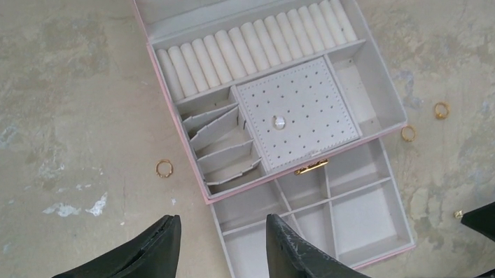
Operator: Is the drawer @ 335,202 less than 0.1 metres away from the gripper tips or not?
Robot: no
